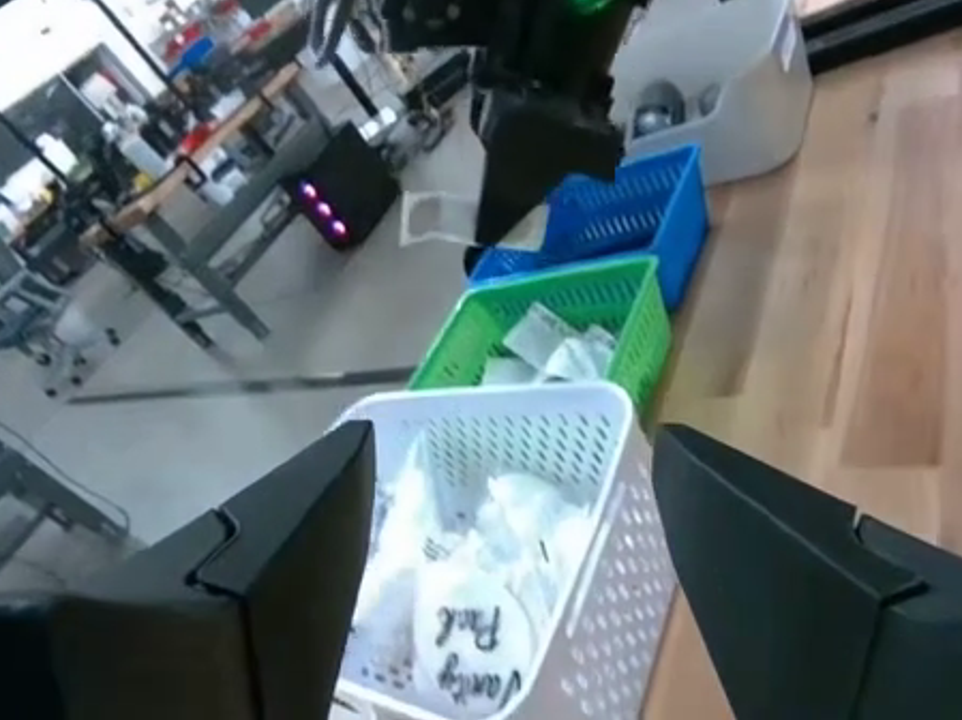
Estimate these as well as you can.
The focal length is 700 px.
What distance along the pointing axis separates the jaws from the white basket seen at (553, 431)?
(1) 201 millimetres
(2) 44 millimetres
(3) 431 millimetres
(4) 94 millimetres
1
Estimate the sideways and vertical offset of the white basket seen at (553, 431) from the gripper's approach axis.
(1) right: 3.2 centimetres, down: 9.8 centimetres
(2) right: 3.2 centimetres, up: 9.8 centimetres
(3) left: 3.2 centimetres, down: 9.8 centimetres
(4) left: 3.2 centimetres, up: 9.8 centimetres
1
